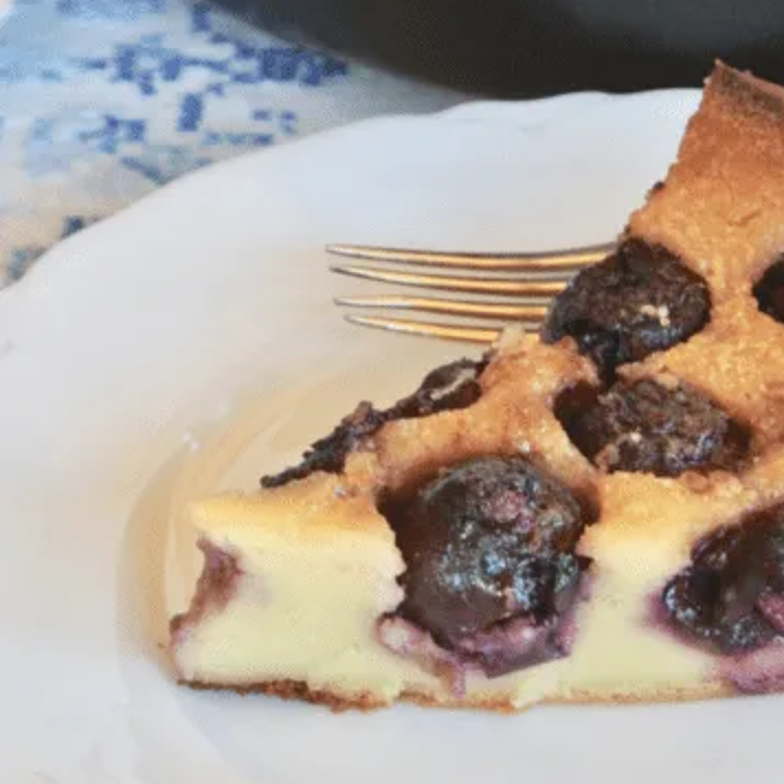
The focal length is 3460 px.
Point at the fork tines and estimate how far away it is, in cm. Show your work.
Position in the image: (455, 288)
Opposite edges: (337, 297), (609, 251)
Apparent size = √((609 − 337)² + (297 − 251)²) = 276 px
Real size ≈ 3.2 cm
Depth = focal length × real size / apparent size = 3460 × 3.2 / 276 = 40.1 cm
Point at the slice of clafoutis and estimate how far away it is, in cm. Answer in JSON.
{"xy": [743, 453], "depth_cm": 37.6}
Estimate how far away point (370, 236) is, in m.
0.418
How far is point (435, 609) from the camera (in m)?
0.366
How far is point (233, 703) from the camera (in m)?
0.362
